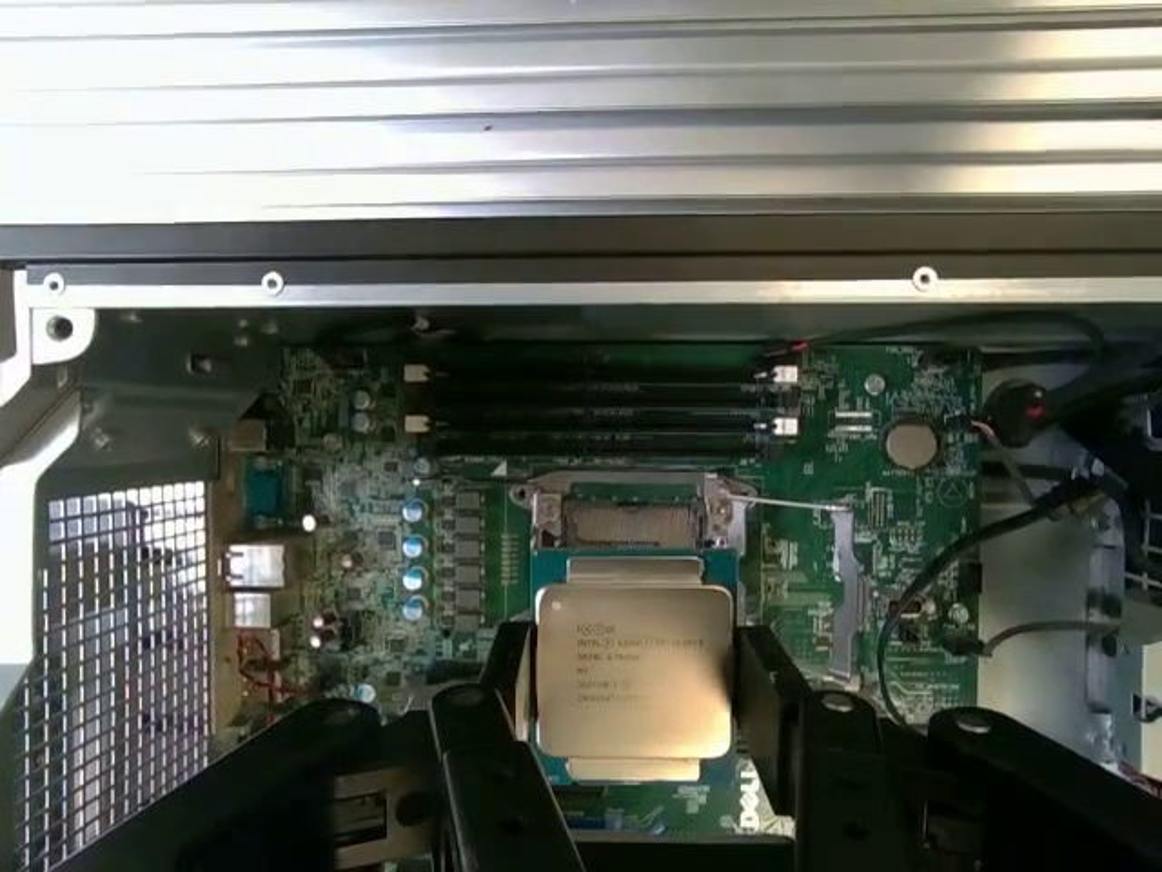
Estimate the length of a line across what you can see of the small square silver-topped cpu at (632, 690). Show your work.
True span ≈ 3.3 cm
Endpoints: (632, 756), (634, 587)
Span in pixels = √((634 − 632)² + (756 − 587)²) = 169 px
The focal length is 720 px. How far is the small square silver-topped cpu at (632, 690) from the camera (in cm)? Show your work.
Distance from the camera = focal length × true span ÷ span in pixels = 720 × 3.3 ÷ 169 = 14.1 cm
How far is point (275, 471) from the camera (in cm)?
30.7
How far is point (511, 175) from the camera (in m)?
0.323
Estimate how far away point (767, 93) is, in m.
0.318
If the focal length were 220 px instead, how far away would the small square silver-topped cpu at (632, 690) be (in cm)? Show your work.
Distance from the camera = focal length × true span ÷ span in pixels = 220 × 3.3 ÷ 169 = 4.3 cm
